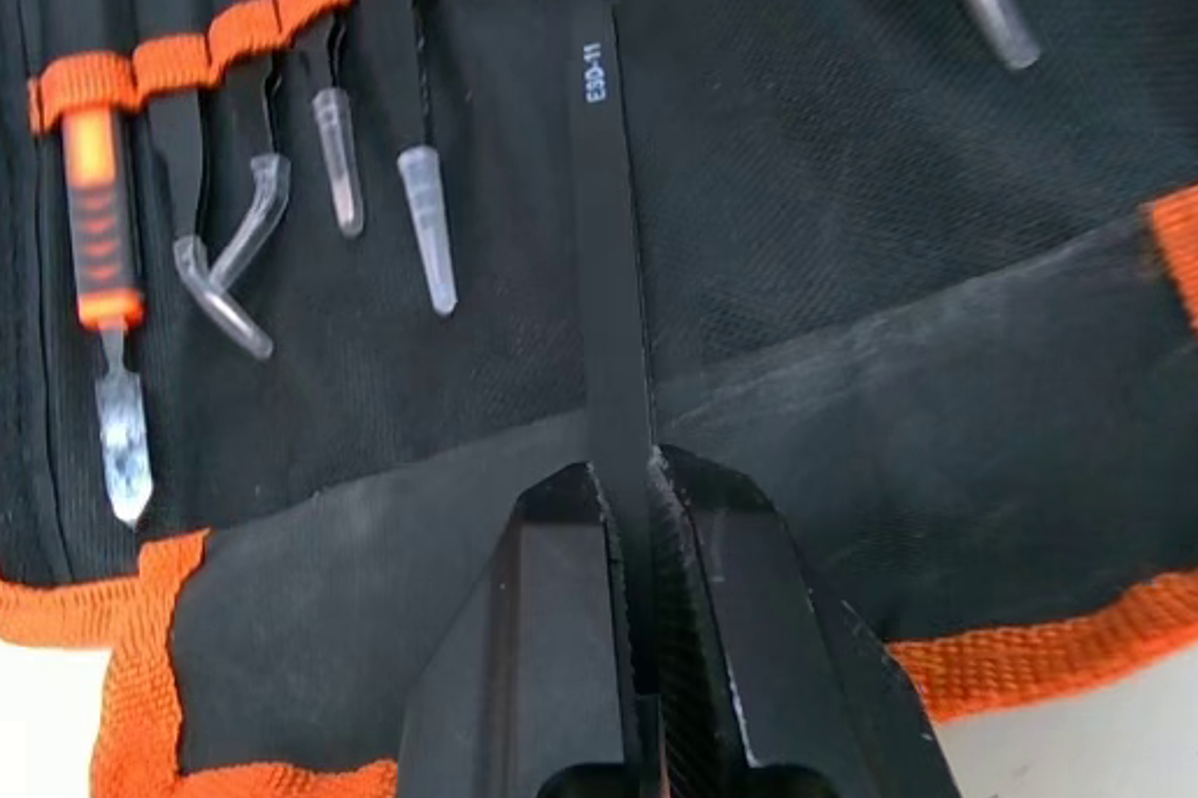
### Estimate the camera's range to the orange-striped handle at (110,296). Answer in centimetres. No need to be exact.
15 centimetres

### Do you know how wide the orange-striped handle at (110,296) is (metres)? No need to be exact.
0.01 metres

